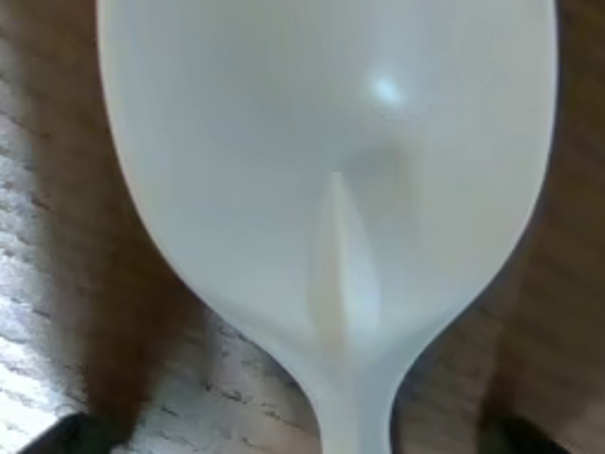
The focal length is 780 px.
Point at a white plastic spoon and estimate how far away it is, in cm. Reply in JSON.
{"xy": [331, 5], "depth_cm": 6.3}
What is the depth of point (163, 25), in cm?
6.7
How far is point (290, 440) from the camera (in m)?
0.097
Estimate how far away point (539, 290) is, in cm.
8.6
